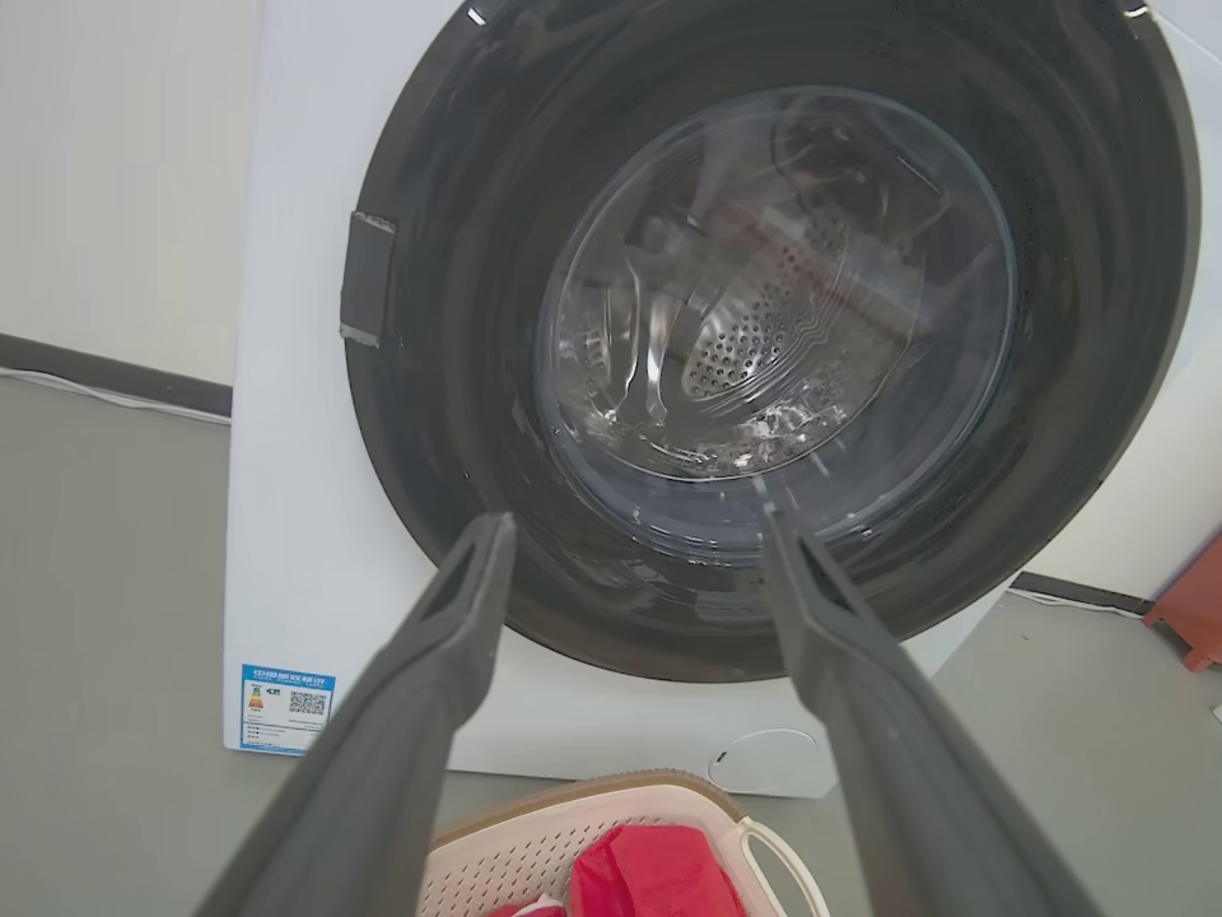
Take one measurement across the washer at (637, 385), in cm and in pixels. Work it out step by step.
Actual size ≈ 55.5 cm
Opposite edges: (237, 373), (1150, 401)
Size in the image = √((1150 - 237)² + (401 - 373)²) = 913 px
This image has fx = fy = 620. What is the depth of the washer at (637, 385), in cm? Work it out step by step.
Distance = focal length · actual size / size in the image = 620 · 55.5 / 913 = 37.7 cm
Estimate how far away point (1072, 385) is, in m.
0.39
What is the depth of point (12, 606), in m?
0.56
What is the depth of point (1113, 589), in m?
1.26
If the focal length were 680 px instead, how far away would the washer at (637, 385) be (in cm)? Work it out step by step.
Distance = focal length · actual size / size in the image = 680 · 55.5 / 913 = 41.3 cm
